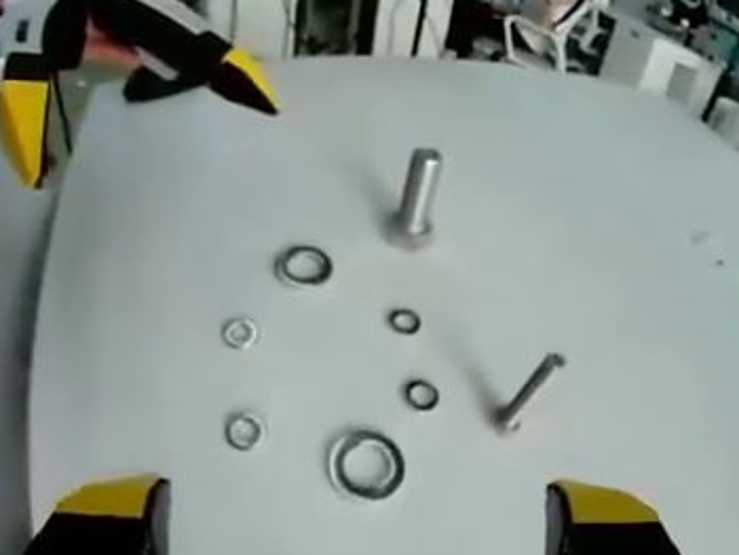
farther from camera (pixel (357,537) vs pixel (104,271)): pixel (104,271)
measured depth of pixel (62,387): 0.187 metres
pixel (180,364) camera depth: 0.211 metres
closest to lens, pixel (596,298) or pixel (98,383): pixel (98,383)
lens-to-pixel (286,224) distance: 0.297 metres
